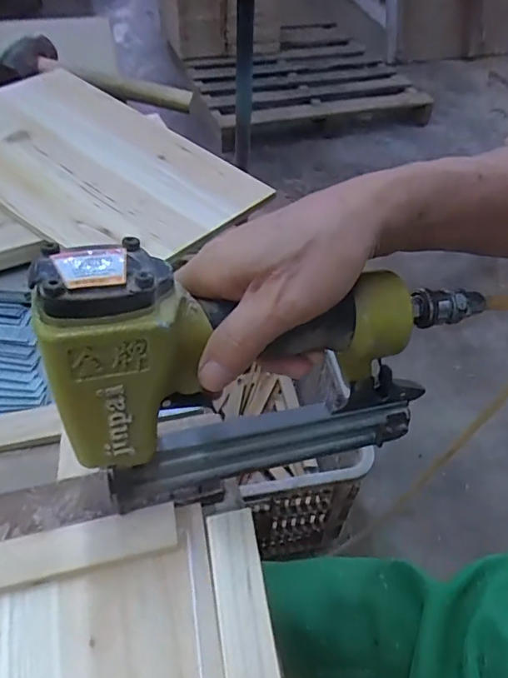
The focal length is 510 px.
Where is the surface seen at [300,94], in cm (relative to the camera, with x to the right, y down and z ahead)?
(20.3, -107.4, 225.2)

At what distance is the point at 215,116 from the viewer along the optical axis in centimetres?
212.3

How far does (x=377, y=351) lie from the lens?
0.285 m

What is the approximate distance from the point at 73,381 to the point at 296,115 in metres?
2.139

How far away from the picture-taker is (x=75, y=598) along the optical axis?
295 mm

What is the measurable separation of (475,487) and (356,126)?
153.7 centimetres

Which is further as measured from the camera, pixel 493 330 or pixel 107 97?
pixel 493 330

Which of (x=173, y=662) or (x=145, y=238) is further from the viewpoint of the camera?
(x=145, y=238)

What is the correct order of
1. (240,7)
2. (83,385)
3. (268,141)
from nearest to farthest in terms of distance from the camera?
(83,385), (240,7), (268,141)

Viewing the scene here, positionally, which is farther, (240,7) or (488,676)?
(240,7)

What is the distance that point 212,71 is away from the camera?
86.54 inches

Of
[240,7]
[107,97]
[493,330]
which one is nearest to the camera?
[107,97]

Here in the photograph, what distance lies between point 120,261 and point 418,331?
121.5 centimetres

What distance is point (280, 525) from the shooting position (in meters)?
0.897

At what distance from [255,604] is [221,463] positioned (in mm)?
80

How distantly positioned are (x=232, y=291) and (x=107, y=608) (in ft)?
0.645

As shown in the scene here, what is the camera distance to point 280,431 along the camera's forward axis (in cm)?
32.8

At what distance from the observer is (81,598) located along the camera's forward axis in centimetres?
29.5

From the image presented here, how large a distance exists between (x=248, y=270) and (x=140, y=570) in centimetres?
19.4

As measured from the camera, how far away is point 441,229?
0.277 meters

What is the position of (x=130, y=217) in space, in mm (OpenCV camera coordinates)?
(-118, -116, 491)

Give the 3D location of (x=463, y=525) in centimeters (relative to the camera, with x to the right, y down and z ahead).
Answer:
(42.1, 37.6, 103.0)

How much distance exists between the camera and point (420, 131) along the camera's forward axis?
2047mm
